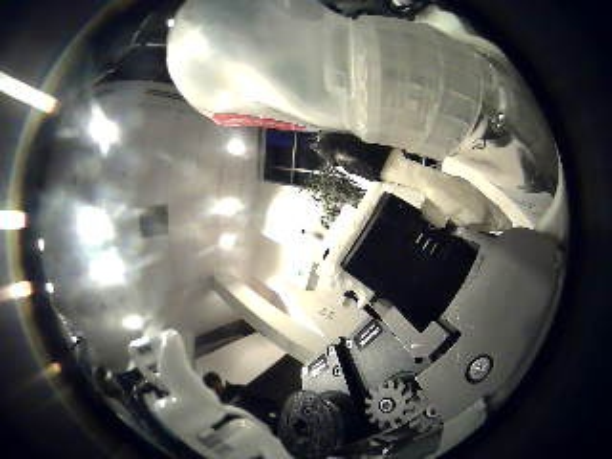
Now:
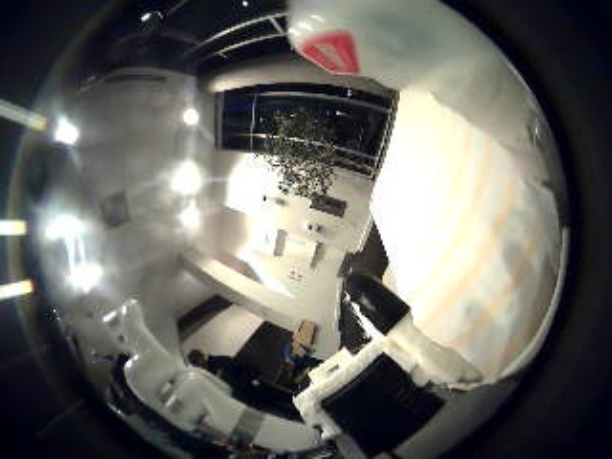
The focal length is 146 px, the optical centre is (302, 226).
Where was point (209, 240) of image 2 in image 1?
[243, 265]
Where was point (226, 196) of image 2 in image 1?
[264, 224]
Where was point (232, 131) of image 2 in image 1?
[274, 163]
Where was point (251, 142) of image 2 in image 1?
[291, 176]
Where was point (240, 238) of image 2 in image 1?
[273, 268]
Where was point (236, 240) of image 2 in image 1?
[269, 270]
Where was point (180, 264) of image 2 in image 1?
[210, 285]
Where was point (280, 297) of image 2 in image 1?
[309, 333]
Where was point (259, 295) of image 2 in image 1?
[286, 328]
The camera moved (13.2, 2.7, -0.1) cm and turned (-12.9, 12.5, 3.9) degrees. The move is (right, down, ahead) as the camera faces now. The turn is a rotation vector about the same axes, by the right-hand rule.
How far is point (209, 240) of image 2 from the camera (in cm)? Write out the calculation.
Match in image 1: (243, 265)
Lens distortion: too large to triangulate
Depth ~ 421.0 cm
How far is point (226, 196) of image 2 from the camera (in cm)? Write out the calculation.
Match in image 1: (264, 224)
Lens distortion: too large to triangulate
Depth ~ 378.9 cm
